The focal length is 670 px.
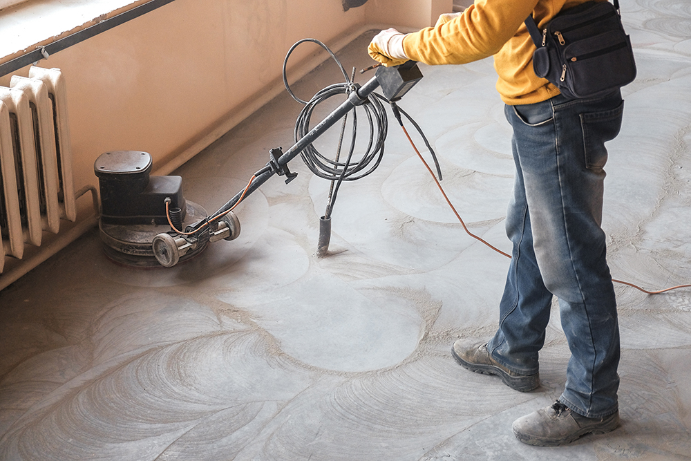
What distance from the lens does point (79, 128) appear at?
8.64 feet

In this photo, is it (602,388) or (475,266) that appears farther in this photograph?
(475,266)

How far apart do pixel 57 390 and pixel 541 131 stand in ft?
5.09

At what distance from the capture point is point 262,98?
3.78 metres

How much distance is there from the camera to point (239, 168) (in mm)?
3213

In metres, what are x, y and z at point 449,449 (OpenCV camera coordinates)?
(0.28, 0.58, 1.77)

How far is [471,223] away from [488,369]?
0.90 m

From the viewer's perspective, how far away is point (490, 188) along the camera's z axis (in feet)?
9.93

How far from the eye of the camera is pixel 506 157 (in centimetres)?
328

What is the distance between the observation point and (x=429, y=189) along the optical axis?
9.96 feet

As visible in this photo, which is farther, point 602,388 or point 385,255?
point 385,255

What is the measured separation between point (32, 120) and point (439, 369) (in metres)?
1.55

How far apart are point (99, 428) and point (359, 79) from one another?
2.96 m

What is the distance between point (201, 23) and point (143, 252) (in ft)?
4.28

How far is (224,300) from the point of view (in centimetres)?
237

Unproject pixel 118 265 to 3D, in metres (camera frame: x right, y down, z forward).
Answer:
(-0.87, 0.13, 2.54)

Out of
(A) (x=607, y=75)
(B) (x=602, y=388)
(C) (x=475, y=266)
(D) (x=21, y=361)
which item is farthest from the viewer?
(C) (x=475, y=266)

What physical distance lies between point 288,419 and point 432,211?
1292mm

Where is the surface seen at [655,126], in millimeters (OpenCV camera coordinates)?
(1612, -543, 3461)

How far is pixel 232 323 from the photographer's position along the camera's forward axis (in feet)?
7.42

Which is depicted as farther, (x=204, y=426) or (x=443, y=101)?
(x=443, y=101)

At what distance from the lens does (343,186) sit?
309cm

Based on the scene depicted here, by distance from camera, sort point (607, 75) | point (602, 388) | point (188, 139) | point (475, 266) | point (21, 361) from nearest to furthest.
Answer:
point (607, 75), point (602, 388), point (21, 361), point (475, 266), point (188, 139)
